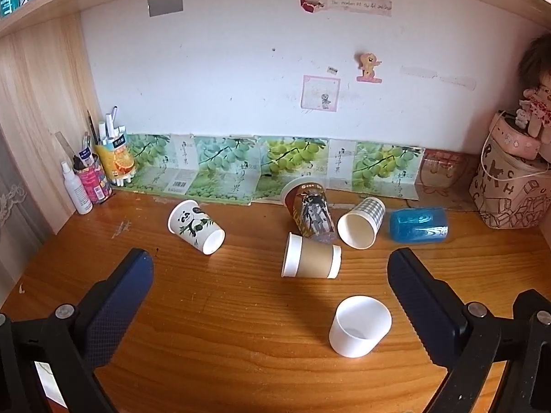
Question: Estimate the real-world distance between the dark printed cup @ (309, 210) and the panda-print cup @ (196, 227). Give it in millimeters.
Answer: 195

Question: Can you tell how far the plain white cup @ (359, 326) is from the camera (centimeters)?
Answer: 29.2

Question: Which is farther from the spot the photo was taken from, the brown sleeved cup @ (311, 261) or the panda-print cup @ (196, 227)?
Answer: panda-print cup

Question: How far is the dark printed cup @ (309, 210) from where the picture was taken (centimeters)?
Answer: 47.3

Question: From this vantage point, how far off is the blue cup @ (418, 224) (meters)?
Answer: 0.448

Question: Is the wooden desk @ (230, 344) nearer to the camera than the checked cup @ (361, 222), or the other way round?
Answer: wooden desk

